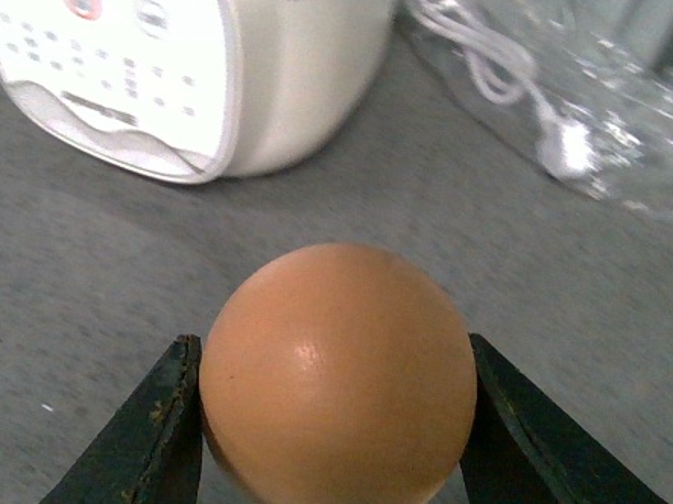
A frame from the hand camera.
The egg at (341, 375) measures 39 mm across.
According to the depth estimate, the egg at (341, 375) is 76 mm from the camera.
